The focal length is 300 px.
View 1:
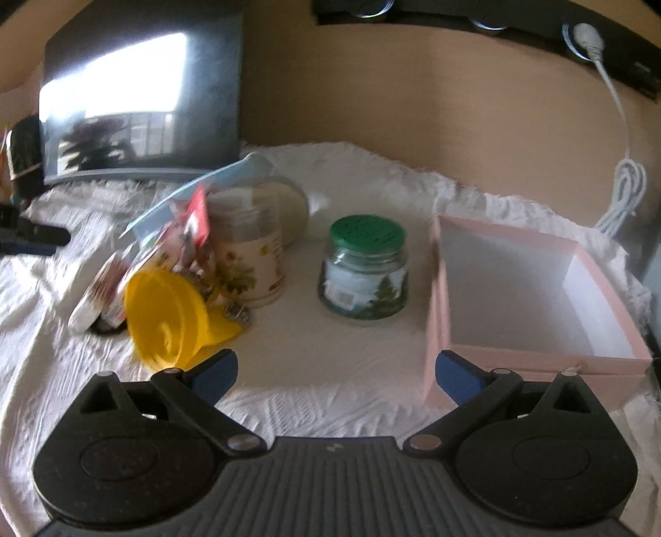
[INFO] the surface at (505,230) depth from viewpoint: 31cm
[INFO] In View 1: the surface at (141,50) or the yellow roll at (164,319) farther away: The surface at (141,50)
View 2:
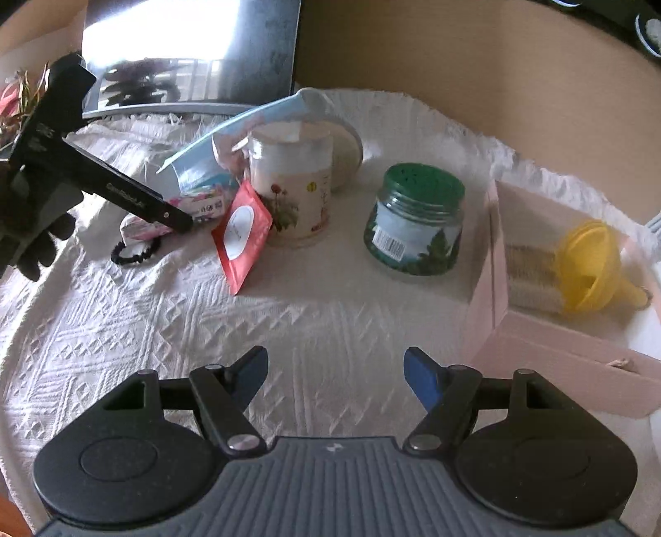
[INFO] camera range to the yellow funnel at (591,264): 20cm
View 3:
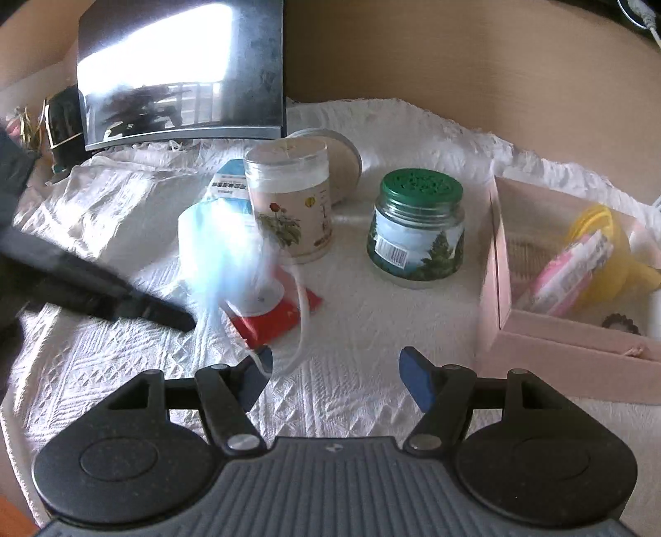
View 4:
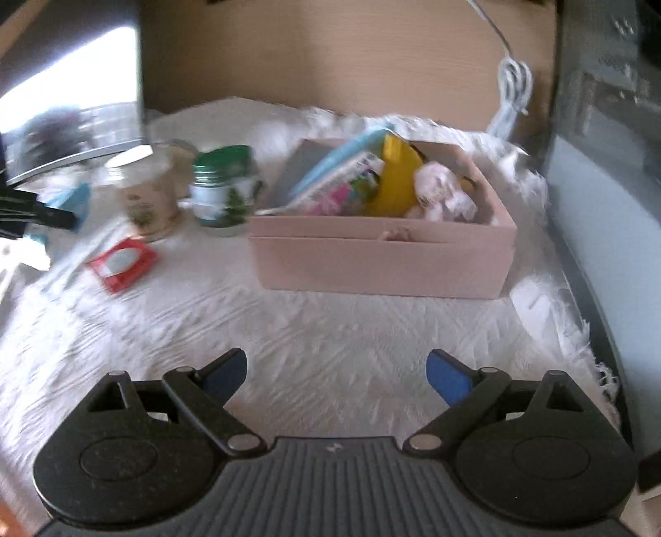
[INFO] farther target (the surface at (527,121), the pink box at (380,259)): The surface at (527,121)
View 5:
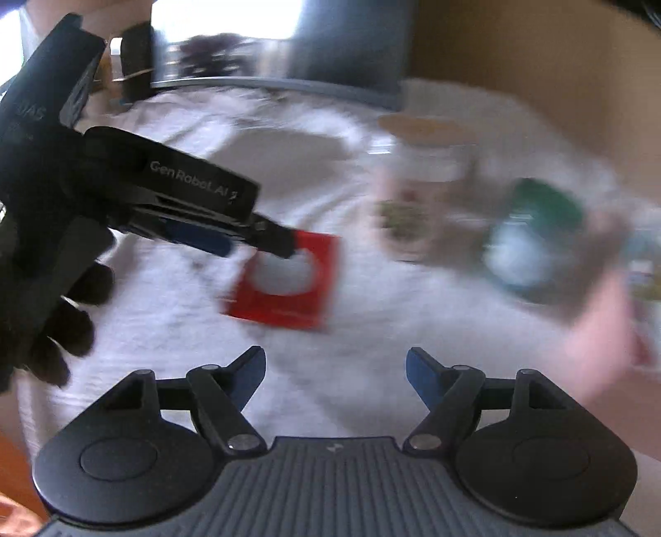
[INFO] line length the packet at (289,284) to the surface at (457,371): 13cm
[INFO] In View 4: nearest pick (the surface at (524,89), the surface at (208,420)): The surface at (208,420)
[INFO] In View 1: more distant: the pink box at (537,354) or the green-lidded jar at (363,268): The green-lidded jar
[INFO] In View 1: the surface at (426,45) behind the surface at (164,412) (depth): 22cm
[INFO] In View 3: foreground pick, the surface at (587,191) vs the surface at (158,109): The surface at (587,191)
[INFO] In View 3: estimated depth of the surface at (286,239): 26cm
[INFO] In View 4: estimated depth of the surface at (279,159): 39cm
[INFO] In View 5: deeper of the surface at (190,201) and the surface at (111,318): The surface at (111,318)
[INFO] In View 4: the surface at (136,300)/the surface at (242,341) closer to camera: The surface at (242,341)
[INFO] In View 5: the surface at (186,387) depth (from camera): 8cm
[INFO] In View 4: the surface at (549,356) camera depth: 16cm
